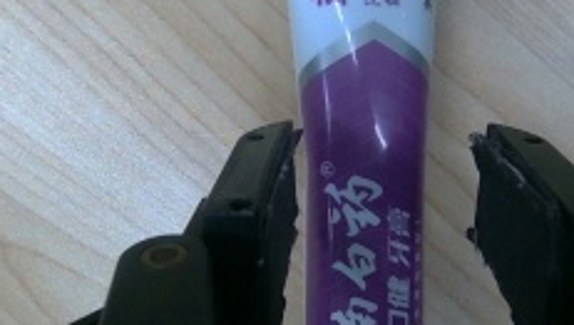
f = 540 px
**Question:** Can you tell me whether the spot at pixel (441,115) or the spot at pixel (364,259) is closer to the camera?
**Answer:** The spot at pixel (364,259)

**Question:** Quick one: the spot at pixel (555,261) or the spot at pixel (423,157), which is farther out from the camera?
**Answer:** The spot at pixel (423,157)

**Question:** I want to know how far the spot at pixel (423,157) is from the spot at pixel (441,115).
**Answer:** 24 mm

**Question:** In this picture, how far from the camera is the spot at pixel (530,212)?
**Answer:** 78 mm

